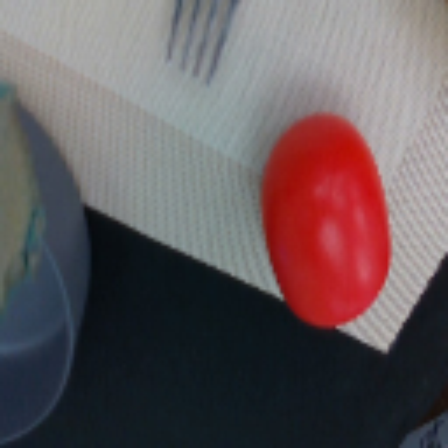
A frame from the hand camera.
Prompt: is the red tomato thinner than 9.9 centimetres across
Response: Yes.

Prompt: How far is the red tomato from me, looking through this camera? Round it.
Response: 16 centimetres.

